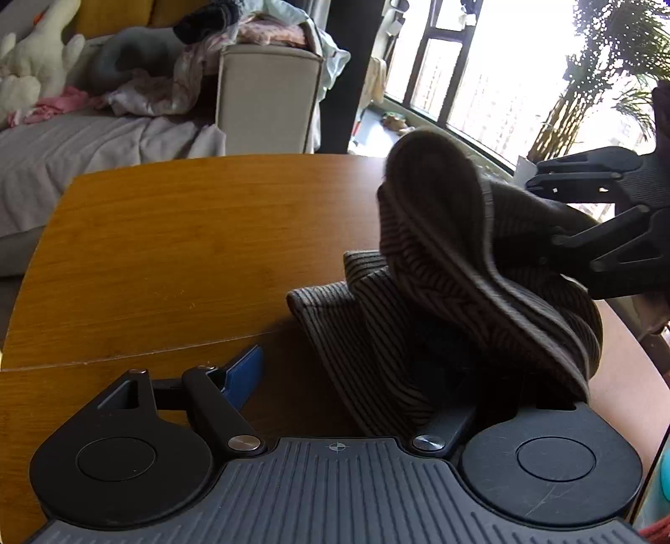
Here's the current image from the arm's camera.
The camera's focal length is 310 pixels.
Which of these is closer to the viewer: the spot at (129, 463) or the spot at (164, 218)?
The spot at (129, 463).
depth of the spot at (215, 197)
27.0 cm.
Looking at this photo, what's the depth of the spot at (426, 60)?
262.9 cm.
How far is the spot at (74, 314) from where the picture was taken?
14.6 cm.
Is distance camera to the spot at (403, 114) smaller than 200 cm? Write 1 for yes and 0 for no.
0
